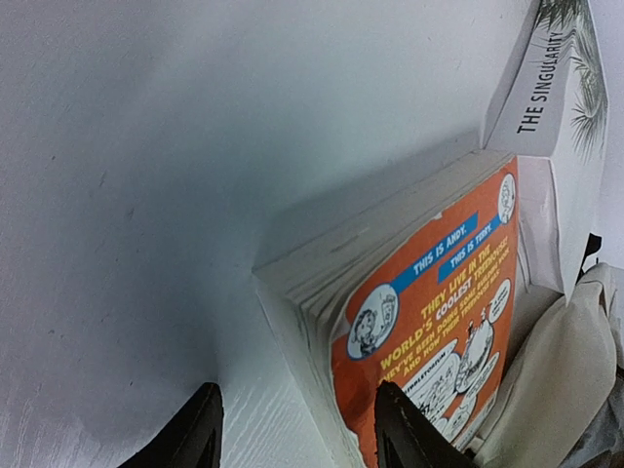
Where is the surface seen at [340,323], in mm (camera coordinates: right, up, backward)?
(9, -23, -77)

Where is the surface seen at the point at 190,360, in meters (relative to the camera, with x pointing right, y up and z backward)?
(-0.034, -0.039, -0.090)

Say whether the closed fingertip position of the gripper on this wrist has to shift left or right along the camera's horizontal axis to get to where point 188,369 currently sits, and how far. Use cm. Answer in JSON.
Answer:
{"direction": "left", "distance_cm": 3.5}

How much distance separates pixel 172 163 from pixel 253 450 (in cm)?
11.0

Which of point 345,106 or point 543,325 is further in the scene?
point 543,325

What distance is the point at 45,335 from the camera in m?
0.07

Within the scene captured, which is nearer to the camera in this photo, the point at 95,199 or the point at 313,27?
the point at 95,199

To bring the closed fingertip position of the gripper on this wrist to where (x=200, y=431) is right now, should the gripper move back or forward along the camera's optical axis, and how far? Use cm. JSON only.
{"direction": "back", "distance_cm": 2.5}

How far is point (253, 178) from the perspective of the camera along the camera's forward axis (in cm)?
9.1

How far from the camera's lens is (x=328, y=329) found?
2.99 inches

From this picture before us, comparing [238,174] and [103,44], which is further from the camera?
[238,174]

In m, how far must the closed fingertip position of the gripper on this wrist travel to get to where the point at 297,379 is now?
0.02

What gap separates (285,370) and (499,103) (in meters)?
0.18

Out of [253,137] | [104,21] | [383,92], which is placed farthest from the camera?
[383,92]

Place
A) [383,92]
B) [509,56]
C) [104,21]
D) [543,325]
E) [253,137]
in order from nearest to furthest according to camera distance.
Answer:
[104,21]
[253,137]
[383,92]
[509,56]
[543,325]

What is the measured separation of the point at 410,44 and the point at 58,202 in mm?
132

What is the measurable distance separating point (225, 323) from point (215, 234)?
27mm

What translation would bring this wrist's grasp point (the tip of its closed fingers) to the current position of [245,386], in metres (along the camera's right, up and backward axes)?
(-0.020, -0.002, -0.008)

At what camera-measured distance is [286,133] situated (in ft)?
0.31

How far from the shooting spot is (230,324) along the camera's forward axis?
9.5 centimetres

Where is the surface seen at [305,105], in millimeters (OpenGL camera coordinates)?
(1, 37, -95)

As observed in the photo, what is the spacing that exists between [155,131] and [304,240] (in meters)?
0.06

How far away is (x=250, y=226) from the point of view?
0.09 metres

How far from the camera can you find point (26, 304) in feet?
0.20

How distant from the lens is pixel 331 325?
76 mm

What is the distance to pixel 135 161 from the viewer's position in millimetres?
73

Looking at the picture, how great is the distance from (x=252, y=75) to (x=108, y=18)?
0.04 m
